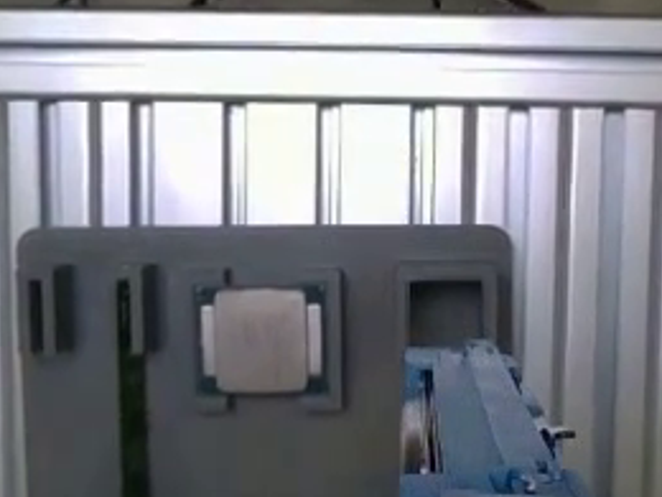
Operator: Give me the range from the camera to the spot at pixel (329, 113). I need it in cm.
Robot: Around 42.2 centimetres.
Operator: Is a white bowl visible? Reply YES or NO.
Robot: NO
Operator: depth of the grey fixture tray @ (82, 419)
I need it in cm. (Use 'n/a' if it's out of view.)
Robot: I'd say 42.4 centimetres.
